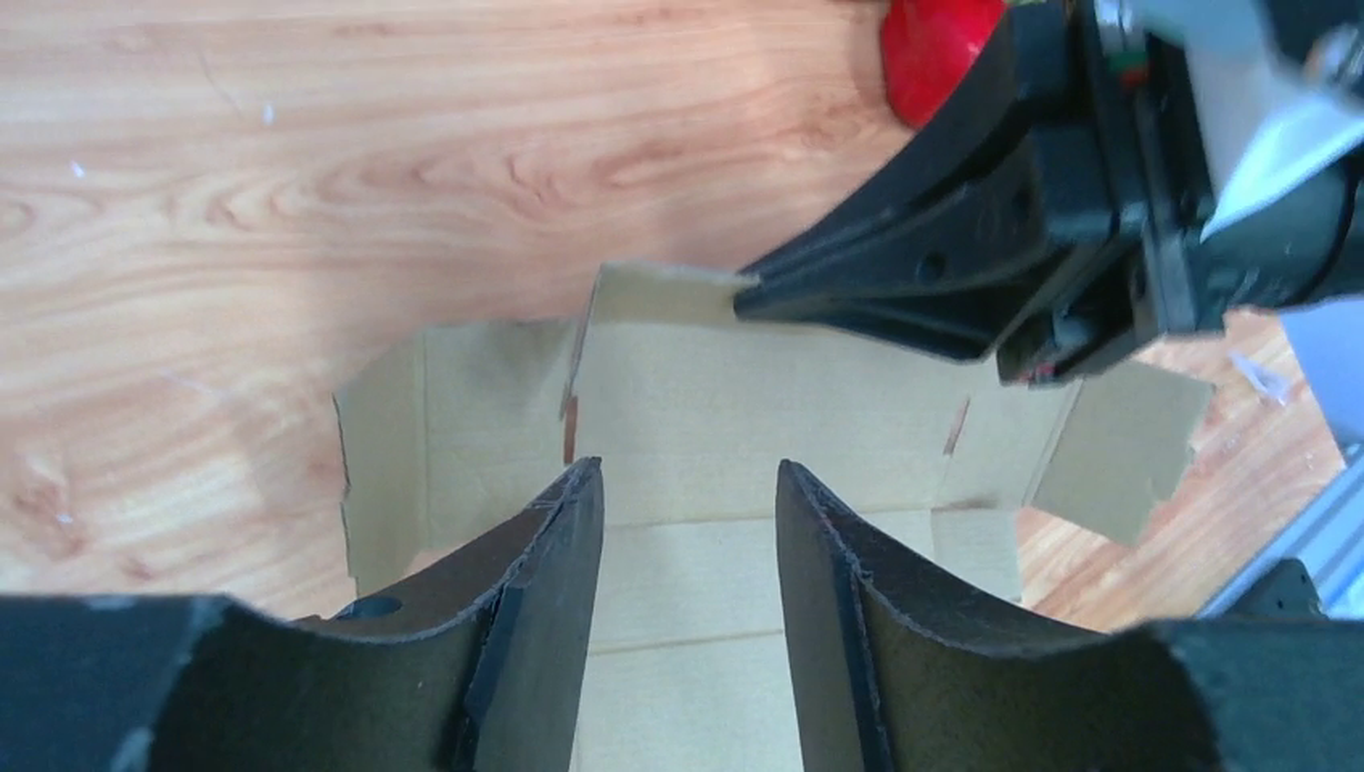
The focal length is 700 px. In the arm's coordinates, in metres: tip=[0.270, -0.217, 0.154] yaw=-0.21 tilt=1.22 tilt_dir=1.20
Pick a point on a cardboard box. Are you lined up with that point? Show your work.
Cardboard box: pixel (669, 390)
Spot straight below the gripper: (537, 533)
Gap right in the picture ≈ 0.037 m
Gap up in the picture ≈ 0.052 m
Picture right, in the arm's axes = (cos(yaw), sin(yaw)) = (cos(-0.21), sin(-0.21)) = (0.978, -0.208)
Picture up, in the arm's axes = (-sin(yaw), cos(yaw)) = (0.208, 0.978)
Move = gap right × picture right + gap up × picture up = 0.037 × (0.978, -0.208) + 0.052 × (0.208, 0.978) = (0.047, 0.043) m
New position = tip + move = (0.270, -0.217) + (0.047, 0.043) = (0.317, -0.174) m
Distance to move = √(0.047² + 0.043²) = 0.064 m
Lined up (within 0.02 m)? 0.064 ≥ 0.02, so no
